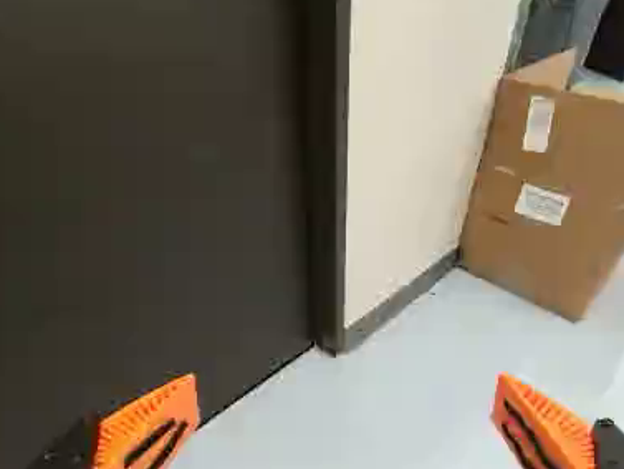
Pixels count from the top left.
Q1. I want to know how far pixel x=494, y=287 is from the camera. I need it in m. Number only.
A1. 1.450

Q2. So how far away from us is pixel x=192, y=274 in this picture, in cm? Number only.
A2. 84.4

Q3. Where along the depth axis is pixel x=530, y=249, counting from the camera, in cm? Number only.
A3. 134.5

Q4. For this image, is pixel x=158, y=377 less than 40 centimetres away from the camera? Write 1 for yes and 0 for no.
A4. 0

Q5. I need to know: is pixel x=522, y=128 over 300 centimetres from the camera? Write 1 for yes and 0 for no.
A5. 0

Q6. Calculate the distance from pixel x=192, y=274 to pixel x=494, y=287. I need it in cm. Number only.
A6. 112.8

